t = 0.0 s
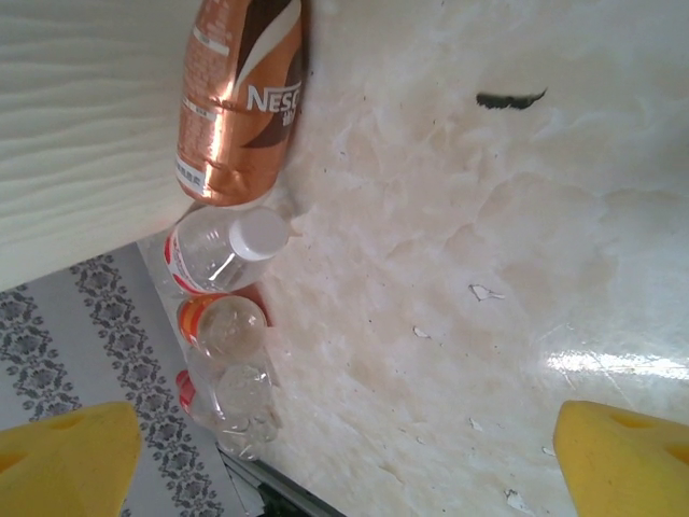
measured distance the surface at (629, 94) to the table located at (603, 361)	0.091 meters.
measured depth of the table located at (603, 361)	0.152 meters.
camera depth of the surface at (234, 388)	0.392 meters.
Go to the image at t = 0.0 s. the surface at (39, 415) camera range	0.661 meters.
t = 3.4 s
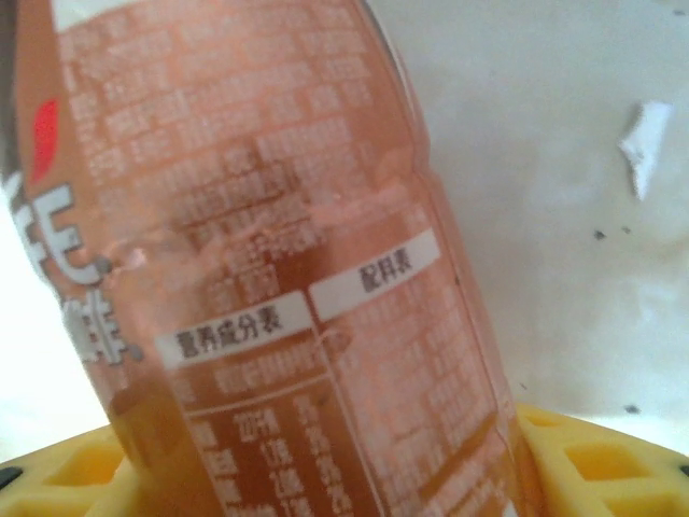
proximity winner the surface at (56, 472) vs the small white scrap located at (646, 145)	The surface at (56, 472).
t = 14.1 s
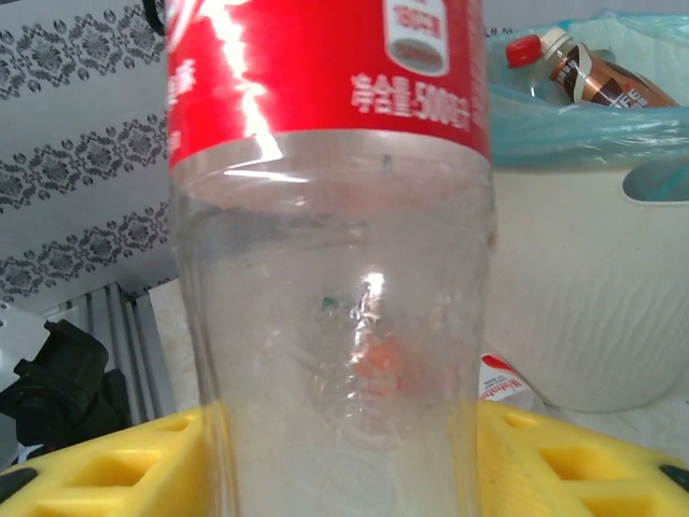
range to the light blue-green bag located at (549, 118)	0.249 meters.
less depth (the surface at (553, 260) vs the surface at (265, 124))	The surface at (265, 124).
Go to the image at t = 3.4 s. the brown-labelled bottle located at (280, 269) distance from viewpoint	0.052 meters.
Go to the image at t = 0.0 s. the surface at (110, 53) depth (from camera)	0.226 meters.
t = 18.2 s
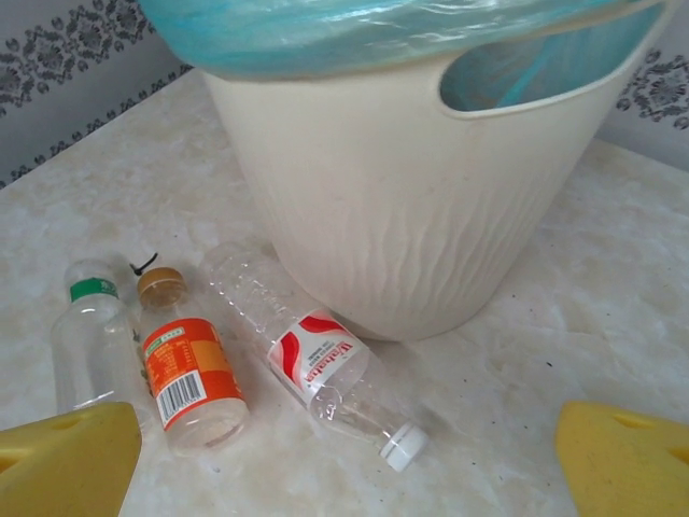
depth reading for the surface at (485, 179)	0.189 meters.
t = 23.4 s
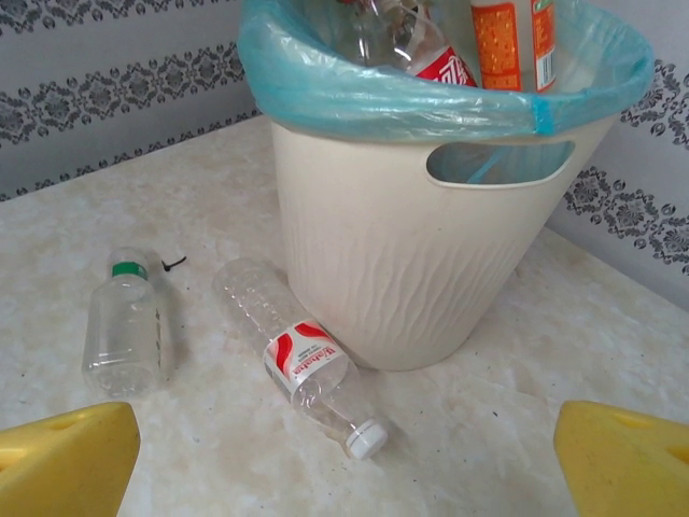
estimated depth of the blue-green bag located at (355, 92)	0.211 meters.
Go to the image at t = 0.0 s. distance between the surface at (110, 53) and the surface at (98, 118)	0.036 meters.
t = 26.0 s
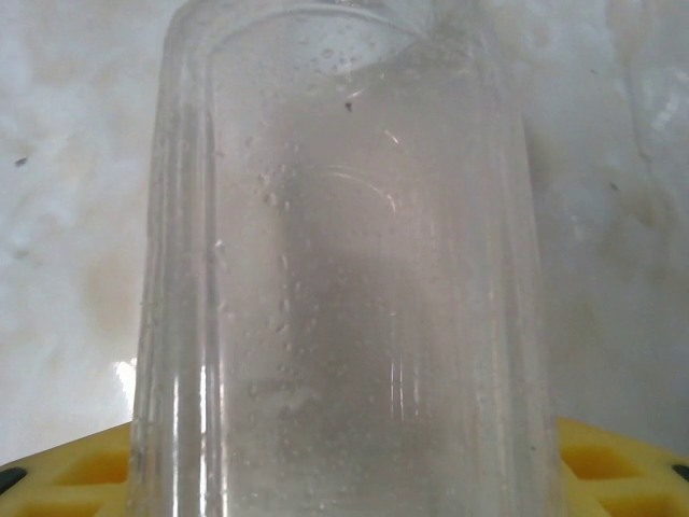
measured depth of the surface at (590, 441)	0.072 meters.
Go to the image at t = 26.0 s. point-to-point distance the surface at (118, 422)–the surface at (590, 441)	0.116 meters.
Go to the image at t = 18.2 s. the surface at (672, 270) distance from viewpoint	0.394 meters.
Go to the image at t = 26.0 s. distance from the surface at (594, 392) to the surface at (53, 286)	0.161 meters.
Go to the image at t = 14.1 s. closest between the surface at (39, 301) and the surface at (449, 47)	The surface at (449, 47).
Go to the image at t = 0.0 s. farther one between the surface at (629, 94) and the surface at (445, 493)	The surface at (445, 493).
